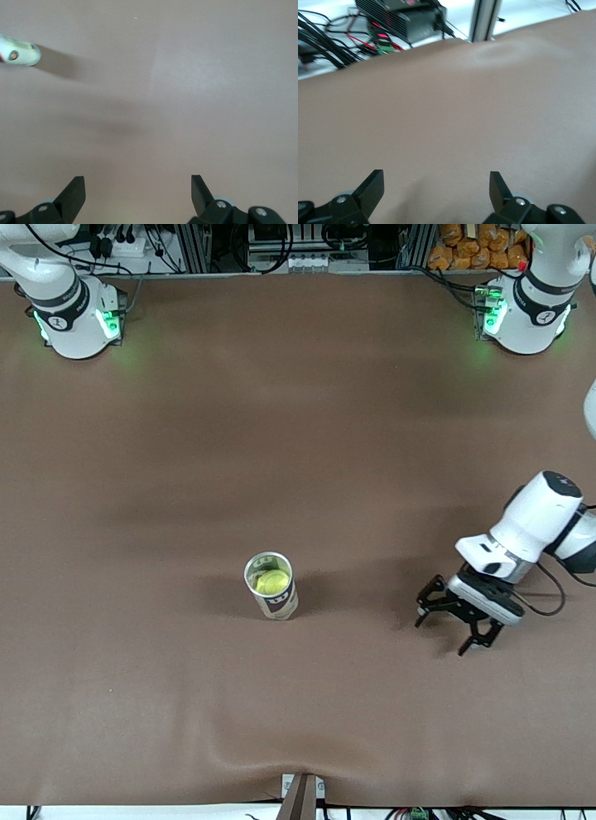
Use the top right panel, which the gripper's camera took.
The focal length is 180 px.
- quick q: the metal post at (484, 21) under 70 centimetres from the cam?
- Yes.
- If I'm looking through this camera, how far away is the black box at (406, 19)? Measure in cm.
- About 37.2 centimetres.
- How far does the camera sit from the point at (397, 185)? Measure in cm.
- About 19.7 centimetres.
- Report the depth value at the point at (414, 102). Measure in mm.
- About 279 millimetres.
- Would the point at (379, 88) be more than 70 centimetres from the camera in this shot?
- No.
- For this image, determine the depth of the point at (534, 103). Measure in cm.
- About 29.6 centimetres.
